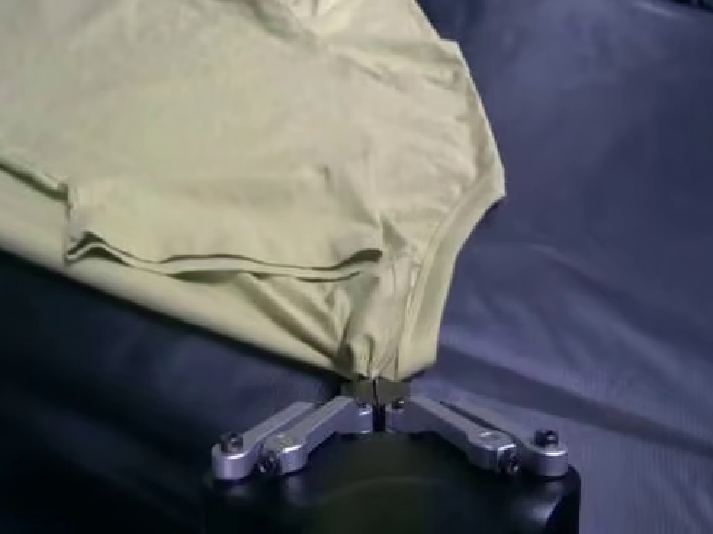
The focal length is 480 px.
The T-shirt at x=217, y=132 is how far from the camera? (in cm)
33.6 centimeters
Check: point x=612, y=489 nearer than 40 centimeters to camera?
yes
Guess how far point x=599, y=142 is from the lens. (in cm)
37.4 centimeters
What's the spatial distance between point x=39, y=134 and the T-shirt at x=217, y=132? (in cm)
11.8 centimeters
